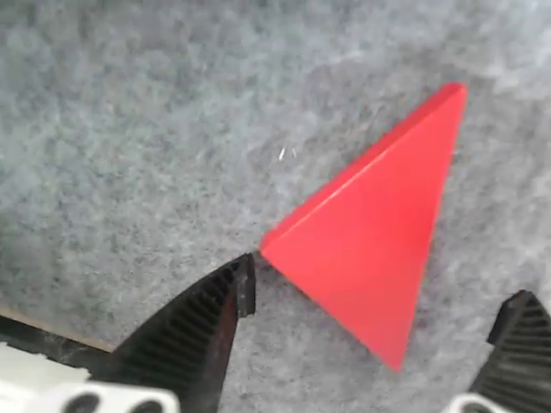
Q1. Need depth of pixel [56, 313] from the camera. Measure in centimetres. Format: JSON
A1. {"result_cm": 13.4}

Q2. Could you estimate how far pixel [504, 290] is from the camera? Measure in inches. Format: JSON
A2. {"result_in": 5.1}

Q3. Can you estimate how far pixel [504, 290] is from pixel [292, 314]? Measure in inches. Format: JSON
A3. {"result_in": 2.8}

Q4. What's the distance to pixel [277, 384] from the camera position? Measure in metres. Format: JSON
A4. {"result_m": 0.149}

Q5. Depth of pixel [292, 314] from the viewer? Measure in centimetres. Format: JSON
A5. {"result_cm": 13.4}

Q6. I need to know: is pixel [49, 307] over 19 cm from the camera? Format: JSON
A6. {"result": false}

